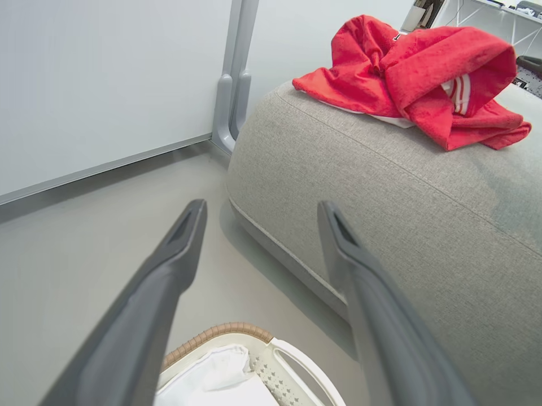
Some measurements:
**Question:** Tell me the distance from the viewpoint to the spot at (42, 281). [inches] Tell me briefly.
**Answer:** Approximately 16.7 in.

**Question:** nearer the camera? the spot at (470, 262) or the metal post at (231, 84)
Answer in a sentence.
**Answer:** The spot at (470, 262) is the nearer one.

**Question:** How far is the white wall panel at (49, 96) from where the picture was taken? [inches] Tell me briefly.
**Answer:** Somewhere near 15.6 in.

